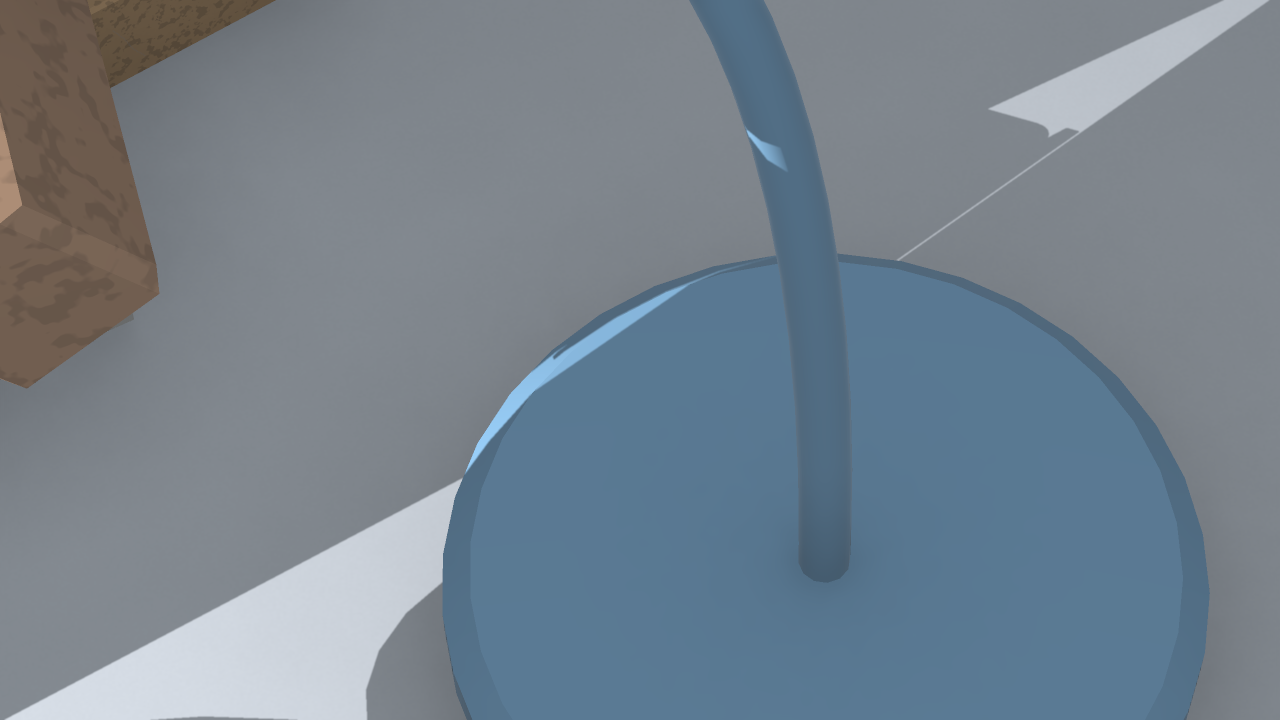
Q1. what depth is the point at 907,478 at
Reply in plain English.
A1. The camera sees the point at 907,478 at a depth of 23.8 inches.

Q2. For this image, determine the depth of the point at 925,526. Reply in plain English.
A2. Measured from the camera, the point at 925,526 is 23.6 inches away.

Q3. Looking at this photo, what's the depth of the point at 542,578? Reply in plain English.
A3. The camera sees the point at 542,578 at a depth of 23.5 inches.

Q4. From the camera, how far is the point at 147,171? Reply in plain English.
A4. Along the camera's viewing axis, the point at 147,171 is 26.1 inches out.

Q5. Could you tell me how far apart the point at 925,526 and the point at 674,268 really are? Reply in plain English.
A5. The Euclidean distance from the point at 925,526 to the point at 674,268 measures 3.1 inches.

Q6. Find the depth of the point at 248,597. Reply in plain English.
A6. The camera sees the point at 248,597 at a depth of 24.3 inches.

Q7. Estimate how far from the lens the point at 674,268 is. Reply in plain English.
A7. The point at 674,268 has a depth from the camera of 25.6 inches.

